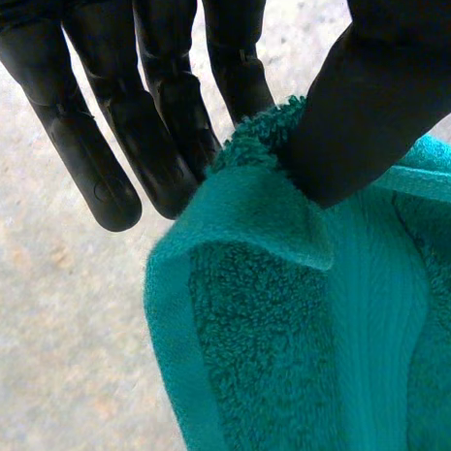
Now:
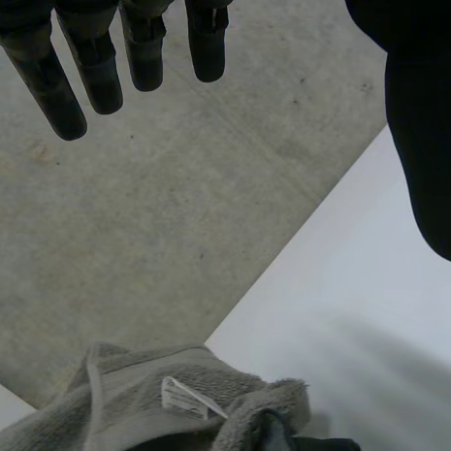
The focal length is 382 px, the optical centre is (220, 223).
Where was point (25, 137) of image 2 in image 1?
[51, 241]
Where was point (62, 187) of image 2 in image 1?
[66, 295]
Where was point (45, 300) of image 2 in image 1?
[5, 400]
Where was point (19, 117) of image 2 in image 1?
[53, 223]
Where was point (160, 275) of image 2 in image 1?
[125, 405]
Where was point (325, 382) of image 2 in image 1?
out of view
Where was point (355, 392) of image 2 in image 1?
out of view
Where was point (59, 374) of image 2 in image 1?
out of view
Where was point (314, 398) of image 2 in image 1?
out of view
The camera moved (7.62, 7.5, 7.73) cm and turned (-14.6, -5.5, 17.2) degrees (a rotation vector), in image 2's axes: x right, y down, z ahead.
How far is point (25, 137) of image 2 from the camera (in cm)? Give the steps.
Match in image 1: (51, 241)
Lens distortion: small
With the camera's turn undone = (51, 241) rotated by (14.6, 5.5, -17.2) degrees = (90, 188)
Shift in x = 90 − 25 = 65 px
Pixels from centre = 90 − 220 = -130 px
Depth = (focal length × move right − pixels from centre × move ahead) / shift = (382 × 7.62 − (-130) × 7.73) / 65 = (2910.84 − (-1004.9)) / 65 = 3915.74 / 65 = 60.2 cm
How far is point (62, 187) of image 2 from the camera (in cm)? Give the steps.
Match in image 1: (66, 295)
Lens distortion: small
With the camera's turn undone = (66, 295) rotated by (14.6, 5.5, -17.2) degrees = (123, 232)
Shift in x = 123 − 62 = 61 px
Pixels from centre = 123 − 220 = -97 px
Depth = (focal length × move right − pixels from centre × move ahead) / shift = (382 × 7.62 − (-97) × 7.73) / 61 = (2910.84 − (-749.81)) / 61 = 3660.65 / 61 = 60.0 cm
